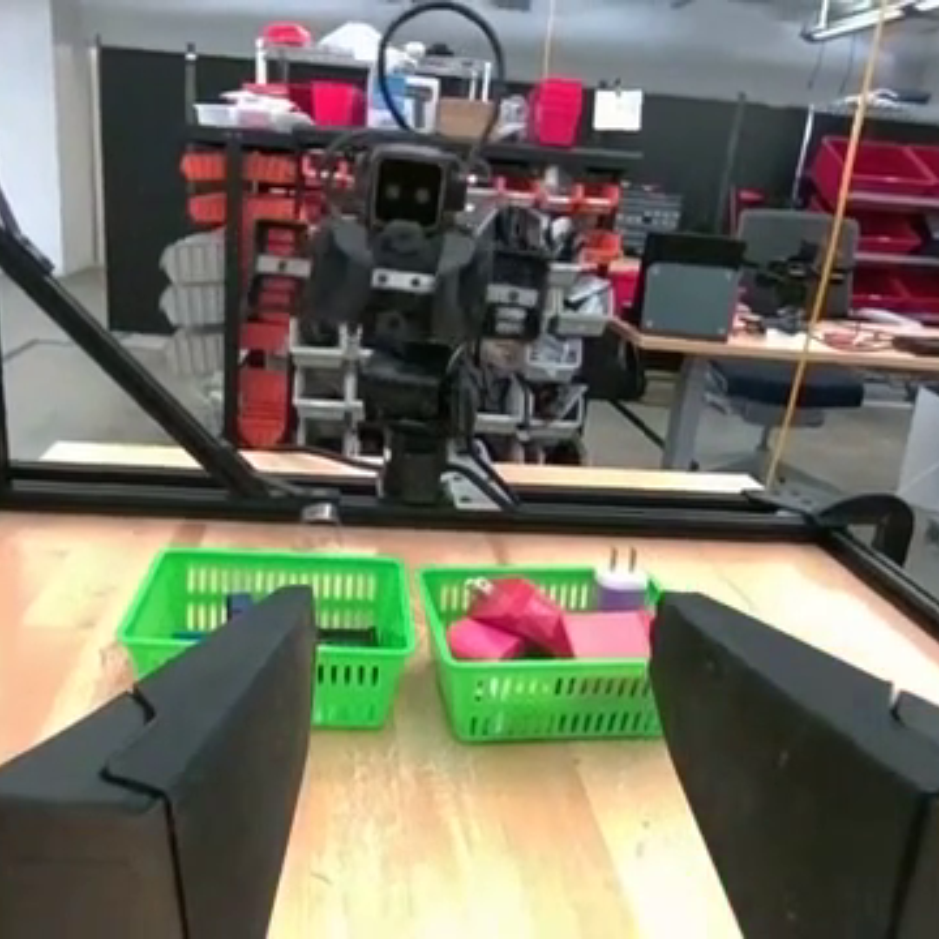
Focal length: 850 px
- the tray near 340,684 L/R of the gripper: left
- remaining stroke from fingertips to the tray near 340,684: 27.7 cm
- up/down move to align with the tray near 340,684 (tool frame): down: 20.1 cm
